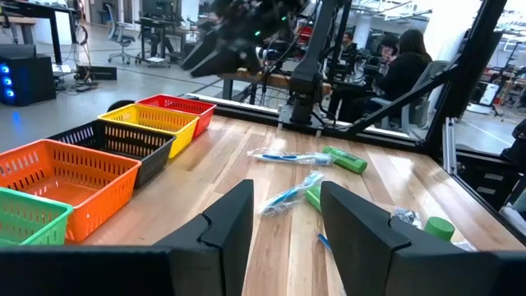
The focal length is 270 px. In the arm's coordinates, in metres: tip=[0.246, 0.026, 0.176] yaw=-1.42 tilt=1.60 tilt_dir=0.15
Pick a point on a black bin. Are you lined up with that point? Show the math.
Black bin: at (140, 144)
Going straight down, the gripper lands: below the image
Gap right in the image ≈ -0.212 m
Gap up in the image ≈ 0.349 m
Image right, in the arm's axes = (cos(yaw), sin(yaw)) = (cos(-1.42), sin(-1.42)) = (0.150, -0.989)
Image up, in the arm's axes = (-sin(yaw), cos(yaw)) = (0.989, 0.150)
Move = gap right * image right + gap up * image up = -0.212 * (0.150, -0.989) + 0.349 * (0.989, 0.150) = (0.313, 0.262) m
New position = tip + move = (0.246, 0.026) + (0.313, 0.262) = (0.559, 0.288) m
Length of the move = sqrt(0.313^2 + 0.262^2) = 0.408 m
Lined up (within 0.02 m)? 0.408 >= 0.02, so no
